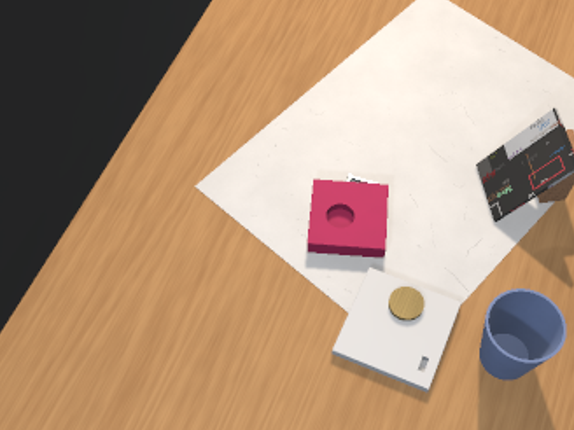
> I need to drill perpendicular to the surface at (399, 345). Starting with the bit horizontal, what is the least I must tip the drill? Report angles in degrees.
roughly 90 degrees
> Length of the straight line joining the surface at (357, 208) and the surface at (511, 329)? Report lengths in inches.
roughly 9 in
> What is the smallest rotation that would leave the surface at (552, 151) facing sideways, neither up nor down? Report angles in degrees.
roughly 37 degrees
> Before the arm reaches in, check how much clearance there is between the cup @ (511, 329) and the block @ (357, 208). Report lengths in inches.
roughly 6 in
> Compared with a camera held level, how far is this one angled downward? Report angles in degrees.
roughly 58 degrees
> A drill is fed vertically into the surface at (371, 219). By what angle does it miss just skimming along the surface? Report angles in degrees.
roughly 90 degrees
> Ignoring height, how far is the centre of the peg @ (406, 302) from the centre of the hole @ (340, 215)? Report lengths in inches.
roughly 5 in
